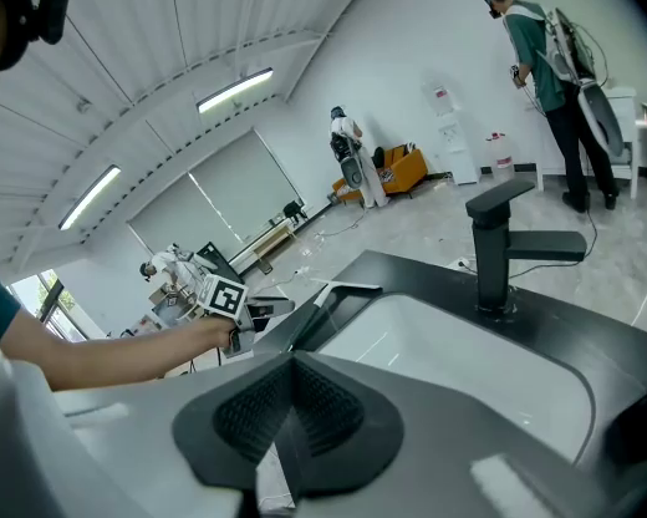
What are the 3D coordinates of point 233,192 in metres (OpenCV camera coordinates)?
(-1.975, -1.504, 3.741)

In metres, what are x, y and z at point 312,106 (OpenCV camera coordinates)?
(-0.118, -3.275, 3.402)

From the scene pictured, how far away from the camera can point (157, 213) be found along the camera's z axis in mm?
3071

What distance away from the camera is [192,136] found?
2760 millimetres

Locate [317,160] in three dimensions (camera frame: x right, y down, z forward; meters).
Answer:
(-0.085, -2.465, 4.389)

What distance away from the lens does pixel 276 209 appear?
427.8 cm

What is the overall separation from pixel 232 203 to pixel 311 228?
1891 mm

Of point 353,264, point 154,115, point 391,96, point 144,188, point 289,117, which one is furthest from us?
point 289,117

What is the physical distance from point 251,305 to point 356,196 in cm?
361.9

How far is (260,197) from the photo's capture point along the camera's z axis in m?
4.04

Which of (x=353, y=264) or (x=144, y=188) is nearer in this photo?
(x=353, y=264)

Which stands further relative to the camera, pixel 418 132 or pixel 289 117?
pixel 289 117

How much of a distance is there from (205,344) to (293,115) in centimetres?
512.9

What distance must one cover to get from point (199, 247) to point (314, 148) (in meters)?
3.63

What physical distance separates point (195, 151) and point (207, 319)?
14.560 ft

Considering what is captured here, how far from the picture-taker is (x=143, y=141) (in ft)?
5.81

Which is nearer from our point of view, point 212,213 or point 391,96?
point 391,96

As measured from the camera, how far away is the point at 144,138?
1750 mm

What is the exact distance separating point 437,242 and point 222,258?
3.49 m

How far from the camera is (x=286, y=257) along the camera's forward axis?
3512mm

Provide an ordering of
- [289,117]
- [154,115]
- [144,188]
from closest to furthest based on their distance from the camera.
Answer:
[154,115] < [144,188] < [289,117]

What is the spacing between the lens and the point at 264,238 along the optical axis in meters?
3.86

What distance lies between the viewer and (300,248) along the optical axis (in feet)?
11.49
